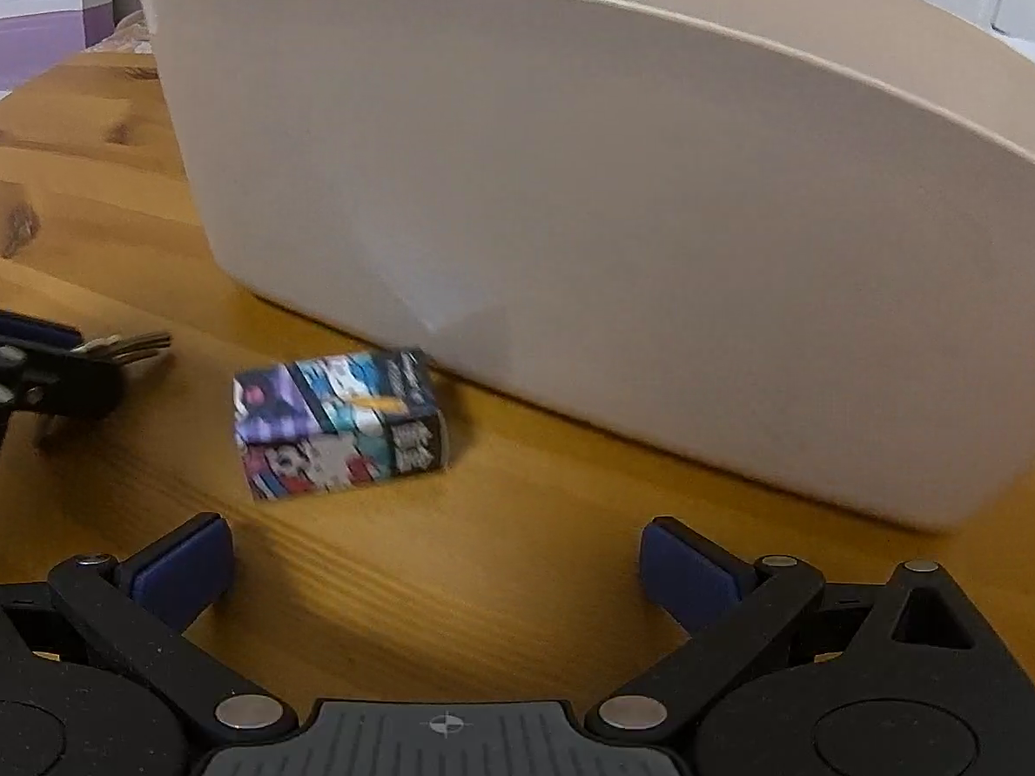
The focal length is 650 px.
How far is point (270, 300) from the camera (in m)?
0.21
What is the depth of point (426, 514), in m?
0.16
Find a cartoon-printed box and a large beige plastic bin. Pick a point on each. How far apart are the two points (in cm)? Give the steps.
Cartoon-printed box: pixel (342, 421), depth ~ 15.2 cm
Large beige plastic bin: pixel (690, 185), depth ~ 10.4 cm
Gap in the image plane ~ 8.0 cm
Depth gap = 15.2 - 10.4 = 4.8 cm
Straight-line distance = sqrt(gap in the image plane**2 + depth gap**2) = sqrt(8.0**2 + 4.8**2) = 9.3 cm
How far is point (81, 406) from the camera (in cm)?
16.3
